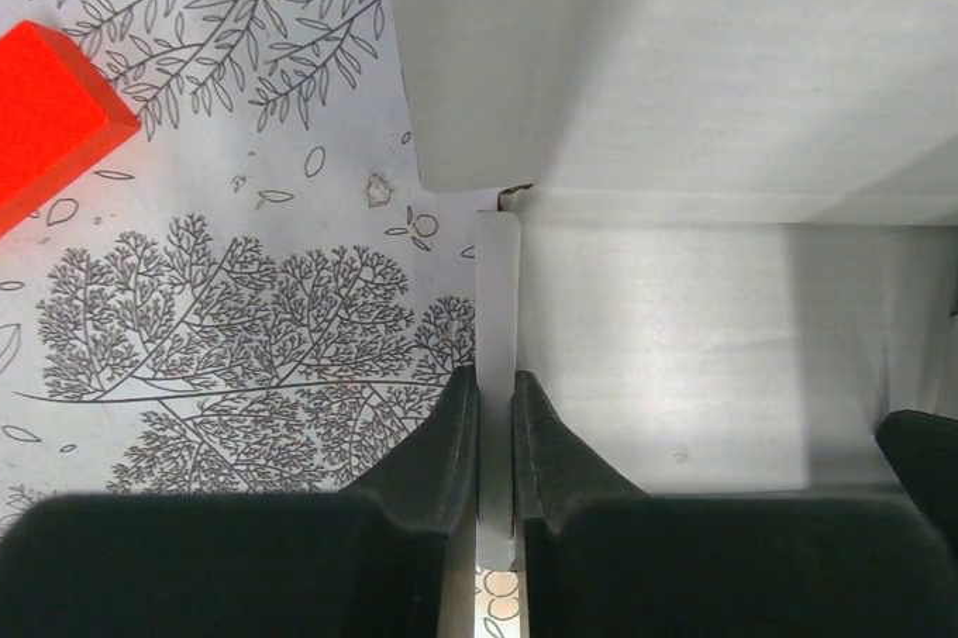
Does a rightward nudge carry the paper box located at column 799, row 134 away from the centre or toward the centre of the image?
away from the centre

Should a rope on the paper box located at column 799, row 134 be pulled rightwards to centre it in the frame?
no

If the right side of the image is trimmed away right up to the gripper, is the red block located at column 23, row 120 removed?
no

